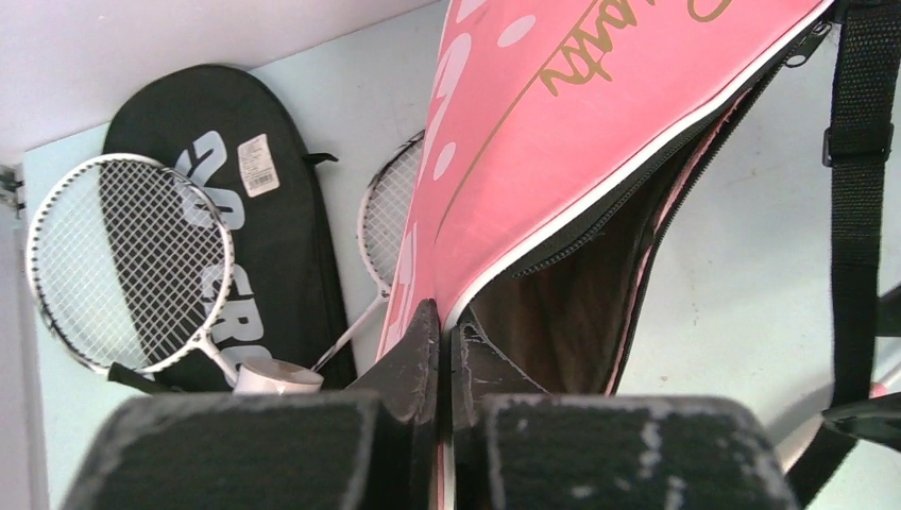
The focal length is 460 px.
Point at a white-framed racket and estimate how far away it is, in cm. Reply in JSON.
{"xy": [130, 236], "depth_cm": 47.2}
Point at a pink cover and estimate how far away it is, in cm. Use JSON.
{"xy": [577, 80], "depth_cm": 12.0}
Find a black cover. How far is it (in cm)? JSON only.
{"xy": [186, 122], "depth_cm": 48.4}
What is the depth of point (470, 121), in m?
0.137
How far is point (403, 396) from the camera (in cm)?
7.5
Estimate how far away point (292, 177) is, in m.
0.459
